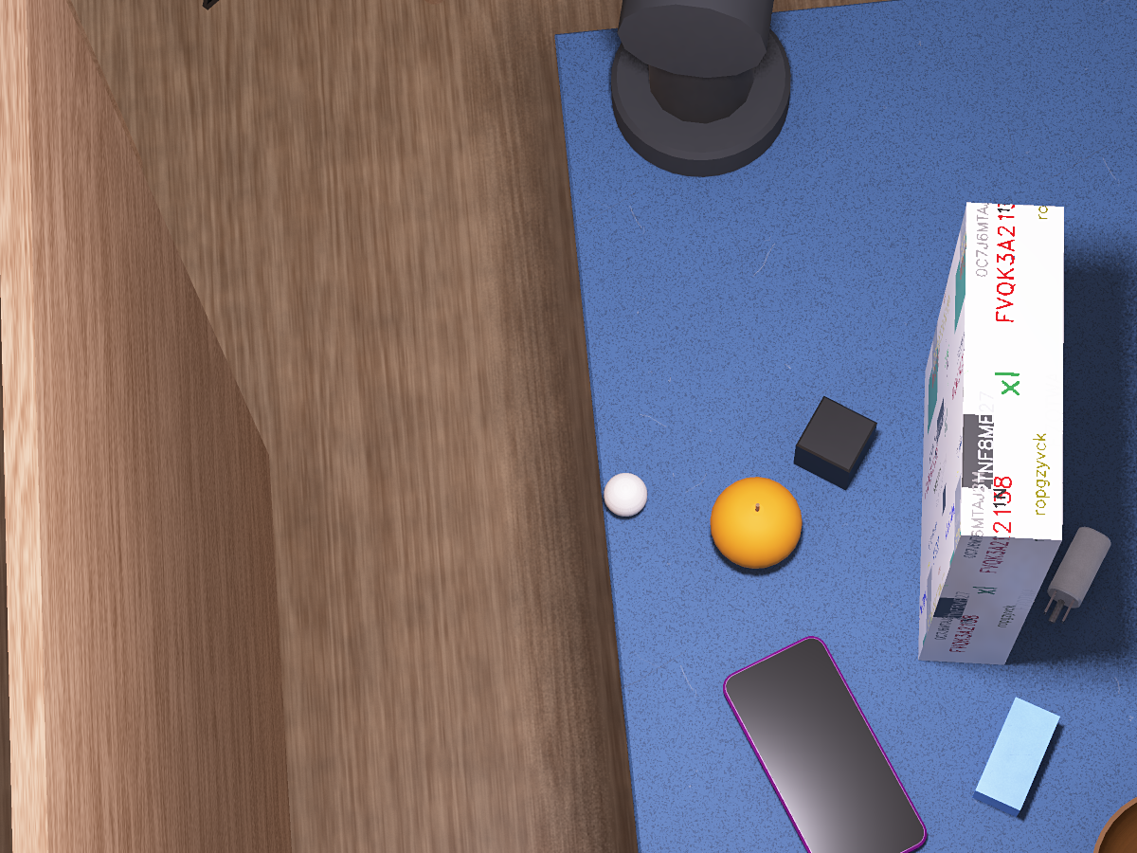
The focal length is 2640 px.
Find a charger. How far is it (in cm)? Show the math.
Position in the image: (1077, 571)
Edges: (1051, 622), (1097, 531)
Size in the image = sqrt((1097 - 1051)^2 + (622 - 531)^2) = 102 px
Real size ≈ 6.6 cm
Distance = focal length * real size / size in the image = 2640 * 6.6 / 102 = 170.8 cm
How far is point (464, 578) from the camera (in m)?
2.642
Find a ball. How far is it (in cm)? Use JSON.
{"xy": [625, 494], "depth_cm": 173.7}
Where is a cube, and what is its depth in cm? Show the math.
Position in the image: (835, 443)
Edges: (818, 476), (851, 410)
Size in the image = sqrt((851 - 818)^2 + (476 - 410)^2) = 74 px
Real size ≈ 5.0 cm
Distance = focal length * real size / size in the image = 2640 * 5.0 / 74 = 178.4 cm
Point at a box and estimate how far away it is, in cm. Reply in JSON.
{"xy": [993, 434], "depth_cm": 148.0}
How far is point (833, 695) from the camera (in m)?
1.707
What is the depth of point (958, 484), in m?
1.493
